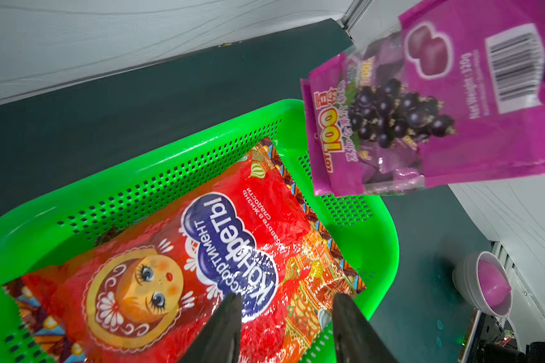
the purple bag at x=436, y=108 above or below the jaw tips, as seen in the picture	above
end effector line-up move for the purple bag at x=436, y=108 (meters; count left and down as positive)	-0.10, -0.07
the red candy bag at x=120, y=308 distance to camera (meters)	0.16
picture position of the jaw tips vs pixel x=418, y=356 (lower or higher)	higher
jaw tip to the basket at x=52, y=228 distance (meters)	0.20
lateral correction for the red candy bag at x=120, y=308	left
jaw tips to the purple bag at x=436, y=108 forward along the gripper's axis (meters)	0.10
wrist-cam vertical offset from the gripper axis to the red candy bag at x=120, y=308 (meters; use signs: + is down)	0.06
